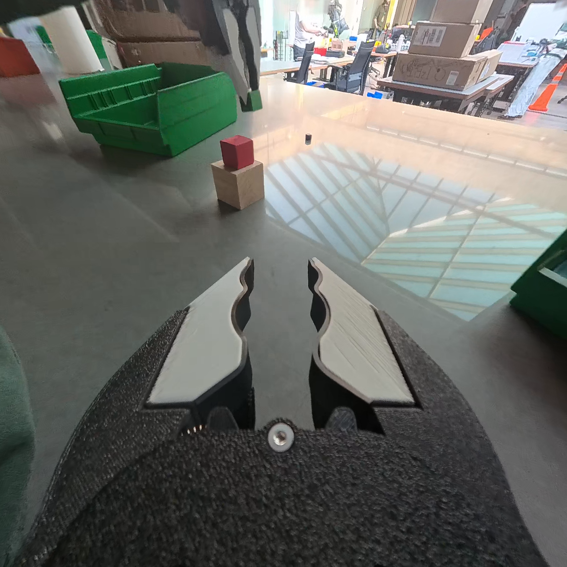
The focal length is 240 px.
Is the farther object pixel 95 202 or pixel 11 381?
pixel 95 202

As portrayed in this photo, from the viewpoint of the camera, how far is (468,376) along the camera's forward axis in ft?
0.610

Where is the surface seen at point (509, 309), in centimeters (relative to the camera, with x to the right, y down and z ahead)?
(21.9, 2.5, 23.0)

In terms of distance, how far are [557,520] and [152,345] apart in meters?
0.233

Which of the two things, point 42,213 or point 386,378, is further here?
point 42,213

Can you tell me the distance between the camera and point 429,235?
30.7 centimetres

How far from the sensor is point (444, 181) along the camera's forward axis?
407 mm

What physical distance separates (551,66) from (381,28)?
3.066 metres

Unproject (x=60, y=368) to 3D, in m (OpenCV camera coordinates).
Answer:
(-0.173, 0.066, 0.185)

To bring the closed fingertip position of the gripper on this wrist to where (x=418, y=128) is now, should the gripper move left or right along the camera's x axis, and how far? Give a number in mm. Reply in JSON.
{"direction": "right", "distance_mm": 338}

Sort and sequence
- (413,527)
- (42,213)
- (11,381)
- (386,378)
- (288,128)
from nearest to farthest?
(413,527) → (386,378) → (11,381) → (42,213) → (288,128)

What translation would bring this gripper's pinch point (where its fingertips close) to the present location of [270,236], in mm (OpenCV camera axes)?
(-17, -45, 148)

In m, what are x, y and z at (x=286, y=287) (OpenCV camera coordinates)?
(0.003, 0.004, 0.245)

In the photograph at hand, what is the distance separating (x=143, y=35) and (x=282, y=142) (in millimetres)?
548

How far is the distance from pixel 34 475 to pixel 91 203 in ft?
1.098

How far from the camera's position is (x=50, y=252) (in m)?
0.274

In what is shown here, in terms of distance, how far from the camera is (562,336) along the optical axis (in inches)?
8.08

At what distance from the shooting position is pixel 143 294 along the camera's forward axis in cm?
23.6

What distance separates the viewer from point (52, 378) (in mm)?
181

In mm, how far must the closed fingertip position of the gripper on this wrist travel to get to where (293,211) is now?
208

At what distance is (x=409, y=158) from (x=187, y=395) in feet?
1.856

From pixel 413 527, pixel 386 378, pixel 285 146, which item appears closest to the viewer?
pixel 413 527

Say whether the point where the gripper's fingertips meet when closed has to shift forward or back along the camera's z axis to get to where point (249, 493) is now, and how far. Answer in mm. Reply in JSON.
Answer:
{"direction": "back", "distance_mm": 109}

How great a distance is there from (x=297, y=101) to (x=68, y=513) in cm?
96.2

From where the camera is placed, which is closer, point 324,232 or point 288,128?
point 324,232

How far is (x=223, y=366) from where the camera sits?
0.071m

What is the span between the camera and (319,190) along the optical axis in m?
0.383
